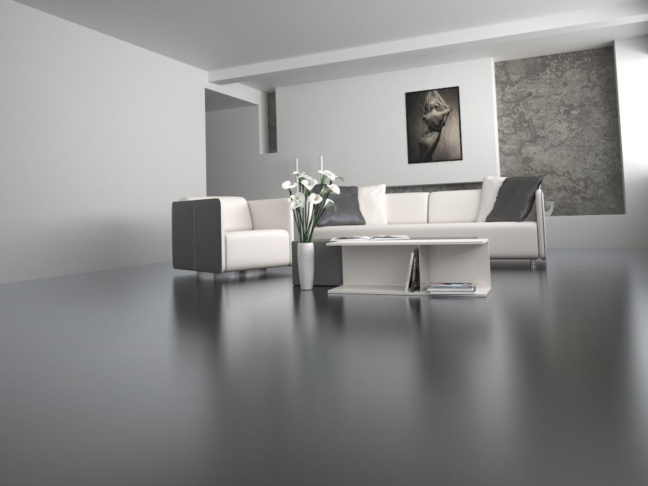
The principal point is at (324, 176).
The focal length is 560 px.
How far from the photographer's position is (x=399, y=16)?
5.70 meters

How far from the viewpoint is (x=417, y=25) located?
6.01 m

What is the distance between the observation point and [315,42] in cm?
647

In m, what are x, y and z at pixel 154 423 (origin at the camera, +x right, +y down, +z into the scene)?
(-0.41, 0.60, 1.36)

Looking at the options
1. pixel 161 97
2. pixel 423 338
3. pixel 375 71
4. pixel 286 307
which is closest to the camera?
pixel 423 338

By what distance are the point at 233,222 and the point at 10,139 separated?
2078mm

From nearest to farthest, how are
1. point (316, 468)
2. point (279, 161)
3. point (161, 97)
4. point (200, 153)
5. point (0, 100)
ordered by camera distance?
point (316, 468) < point (0, 100) < point (161, 97) < point (200, 153) < point (279, 161)

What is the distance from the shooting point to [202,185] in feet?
24.2

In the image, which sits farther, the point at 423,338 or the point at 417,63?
the point at 417,63

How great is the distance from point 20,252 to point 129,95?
83.3 inches

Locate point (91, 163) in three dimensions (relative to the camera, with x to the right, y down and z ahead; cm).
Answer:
(-238, -13, 569)

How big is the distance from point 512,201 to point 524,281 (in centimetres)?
141

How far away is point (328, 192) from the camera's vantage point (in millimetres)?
3582

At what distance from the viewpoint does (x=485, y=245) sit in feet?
11.3

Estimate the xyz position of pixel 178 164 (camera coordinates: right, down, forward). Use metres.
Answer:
(-1.81, -0.15, 6.95)

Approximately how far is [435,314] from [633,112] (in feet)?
17.2

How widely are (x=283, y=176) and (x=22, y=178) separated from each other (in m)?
4.13

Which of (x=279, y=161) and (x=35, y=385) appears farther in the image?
(x=279, y=161)

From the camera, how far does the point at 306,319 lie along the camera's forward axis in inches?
104

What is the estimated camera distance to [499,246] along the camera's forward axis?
4.89m

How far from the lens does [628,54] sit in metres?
6.68

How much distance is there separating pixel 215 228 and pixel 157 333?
2.13m

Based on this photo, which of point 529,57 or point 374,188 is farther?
point 529,57
